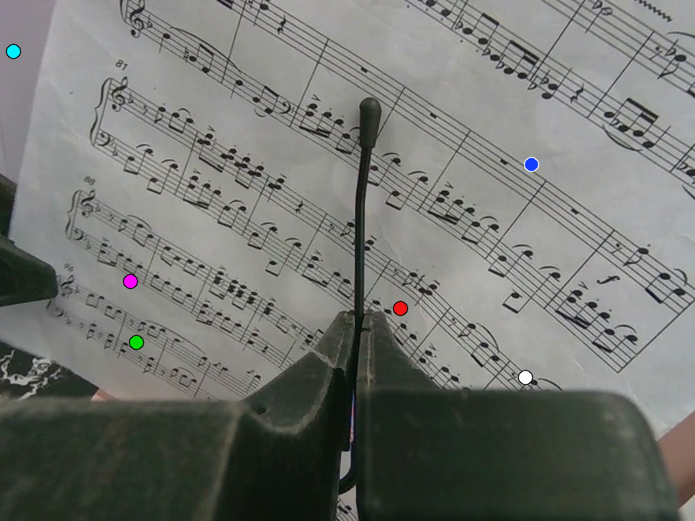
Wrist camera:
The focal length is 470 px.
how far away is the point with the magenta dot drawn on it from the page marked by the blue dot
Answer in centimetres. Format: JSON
{"result_cm": 14.7}
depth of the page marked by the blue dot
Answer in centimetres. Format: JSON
{"result_cm": 12.8}
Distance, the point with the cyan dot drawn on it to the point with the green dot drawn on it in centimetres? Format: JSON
{"result_cm": 69.2}
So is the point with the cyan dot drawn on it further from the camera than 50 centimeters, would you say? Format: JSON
{"result": true}
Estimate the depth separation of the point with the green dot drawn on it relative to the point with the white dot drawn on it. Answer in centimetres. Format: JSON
{"result_cm": 4.7}
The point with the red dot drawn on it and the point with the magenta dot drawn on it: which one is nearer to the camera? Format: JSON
{"result": "point with the red dot drawn on it"}
